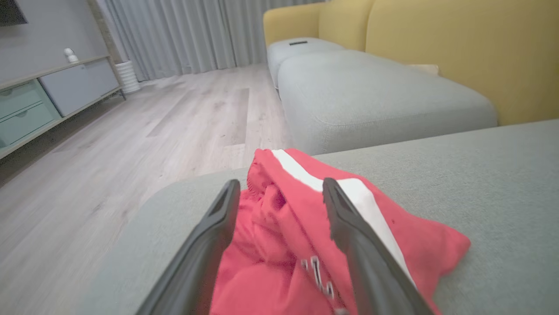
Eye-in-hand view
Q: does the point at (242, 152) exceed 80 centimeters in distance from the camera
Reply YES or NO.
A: YES
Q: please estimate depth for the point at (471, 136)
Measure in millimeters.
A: 394 millimeters
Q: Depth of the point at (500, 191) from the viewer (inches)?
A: 10.2 inches
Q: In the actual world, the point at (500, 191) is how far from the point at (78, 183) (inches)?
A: 63.6 inches
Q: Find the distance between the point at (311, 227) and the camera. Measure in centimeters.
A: 13.9 centimeters
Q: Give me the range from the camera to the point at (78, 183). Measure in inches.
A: 43.9 inches
